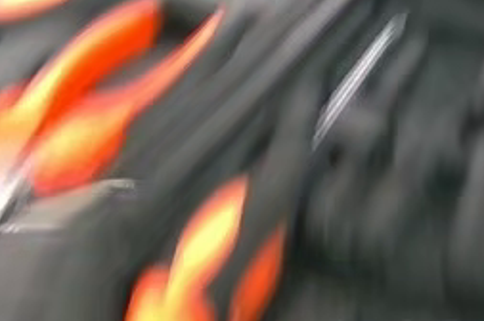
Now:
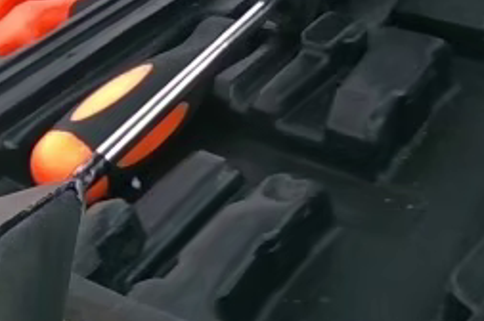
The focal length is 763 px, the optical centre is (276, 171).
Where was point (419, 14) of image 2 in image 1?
out of view
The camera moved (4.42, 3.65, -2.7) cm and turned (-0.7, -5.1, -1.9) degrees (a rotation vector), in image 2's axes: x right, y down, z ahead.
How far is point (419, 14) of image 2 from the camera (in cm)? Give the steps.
Match in image 1: out of view, so can't triangulate
Estimated depth ≈ 25.6 cm
